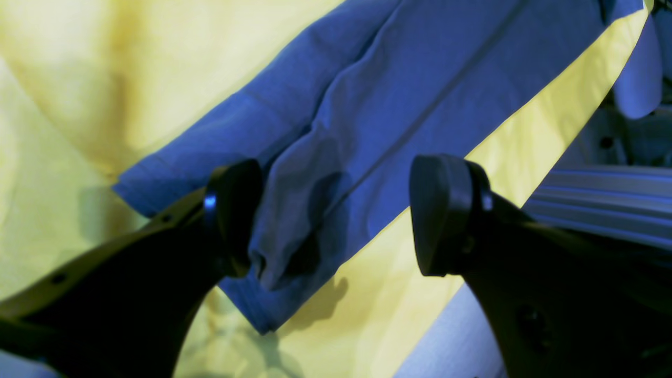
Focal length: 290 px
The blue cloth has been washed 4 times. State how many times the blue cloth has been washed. 4 times
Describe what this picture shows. A close-up wrist view shows two dark gripper fingers over a folded, wrinkled piece of fabric on a pale yellow surface.
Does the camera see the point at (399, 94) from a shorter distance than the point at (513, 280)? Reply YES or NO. NO
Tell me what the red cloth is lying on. The cloth is blue, not red.
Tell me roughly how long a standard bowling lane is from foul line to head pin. It is about 18 metres, or 60 feet, long.
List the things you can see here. There is a blue cloth, a pale yellow surface, and two black gripper fingers.
